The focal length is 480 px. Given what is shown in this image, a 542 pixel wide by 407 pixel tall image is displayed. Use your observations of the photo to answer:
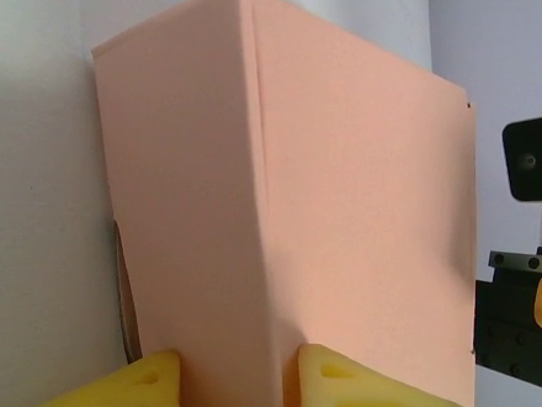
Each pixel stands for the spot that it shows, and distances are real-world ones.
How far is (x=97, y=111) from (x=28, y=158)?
0.021m

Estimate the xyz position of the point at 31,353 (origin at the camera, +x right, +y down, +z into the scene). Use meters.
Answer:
(-0.043, 0.027, 0.082)

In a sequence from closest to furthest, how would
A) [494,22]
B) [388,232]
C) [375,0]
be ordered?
[388,232], [375,0], [494,22]

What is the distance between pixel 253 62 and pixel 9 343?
0.062 m

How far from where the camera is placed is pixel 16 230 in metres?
0.080

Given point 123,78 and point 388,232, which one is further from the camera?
point 388,232

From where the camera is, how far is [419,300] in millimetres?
143

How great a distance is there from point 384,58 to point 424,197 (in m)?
0.045

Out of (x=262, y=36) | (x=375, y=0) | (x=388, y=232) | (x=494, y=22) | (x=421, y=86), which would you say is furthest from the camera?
(x=494, y=22)

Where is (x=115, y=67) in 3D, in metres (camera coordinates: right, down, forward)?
(-0.030, -0.026, 0.089)

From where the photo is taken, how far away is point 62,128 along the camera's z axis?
9.1 centimetres

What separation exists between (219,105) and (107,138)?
0.100 ft

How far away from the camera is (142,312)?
0.092m

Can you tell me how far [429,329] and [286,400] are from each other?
0.086m

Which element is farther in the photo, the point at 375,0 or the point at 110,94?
the point at 375,0

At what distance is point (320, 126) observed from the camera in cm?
9.2

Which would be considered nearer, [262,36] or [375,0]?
[262,36]

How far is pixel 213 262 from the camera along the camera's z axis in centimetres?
8.1

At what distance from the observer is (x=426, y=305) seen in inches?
5.89

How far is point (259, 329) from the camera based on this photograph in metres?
0.077

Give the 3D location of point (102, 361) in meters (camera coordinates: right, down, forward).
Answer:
(-0.035, 0.033, 0.098)

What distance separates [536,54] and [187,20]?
0.803 metres

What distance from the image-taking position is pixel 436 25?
801mm
